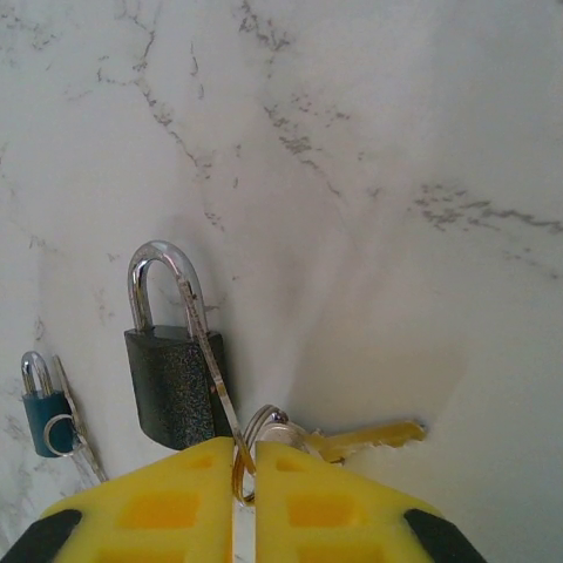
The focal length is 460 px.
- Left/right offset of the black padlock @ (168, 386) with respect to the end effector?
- 0.7 in to the left.
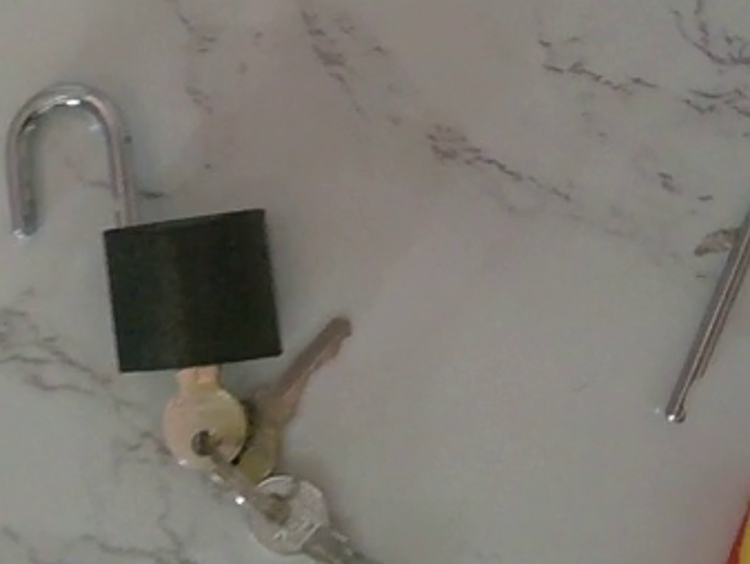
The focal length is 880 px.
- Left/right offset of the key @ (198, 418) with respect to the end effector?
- 0.9 in to the left.
